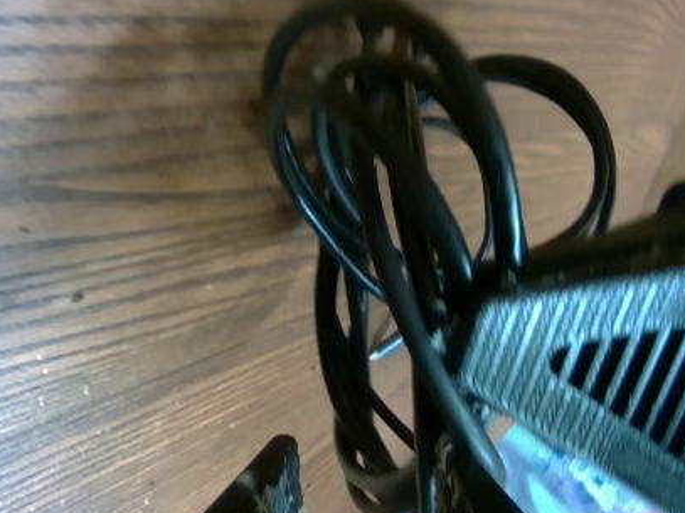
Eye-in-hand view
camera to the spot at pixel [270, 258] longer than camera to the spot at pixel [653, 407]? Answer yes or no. Yes.
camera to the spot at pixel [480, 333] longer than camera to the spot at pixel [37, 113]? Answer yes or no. No.
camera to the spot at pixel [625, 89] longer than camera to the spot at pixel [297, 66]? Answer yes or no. Yes.
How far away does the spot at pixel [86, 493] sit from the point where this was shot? About 0.186 m.
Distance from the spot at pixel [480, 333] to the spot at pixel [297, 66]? About 0.123 m.
